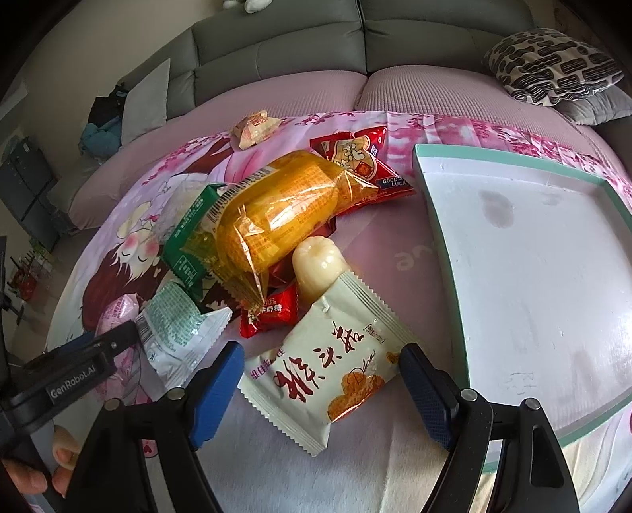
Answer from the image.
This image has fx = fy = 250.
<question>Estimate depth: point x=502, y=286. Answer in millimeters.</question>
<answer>122 millimeters</answer>
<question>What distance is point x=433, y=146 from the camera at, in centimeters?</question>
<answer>18.0 centimeters</answer>
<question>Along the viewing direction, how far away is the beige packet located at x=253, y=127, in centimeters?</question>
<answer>29.5 centimeters</answer>
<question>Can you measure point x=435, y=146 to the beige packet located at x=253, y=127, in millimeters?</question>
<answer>234 millimeters</answer>
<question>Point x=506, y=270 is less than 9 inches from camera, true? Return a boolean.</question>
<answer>true</answer>
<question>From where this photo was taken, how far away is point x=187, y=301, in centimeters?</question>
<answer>14.5 centimeters</answer>
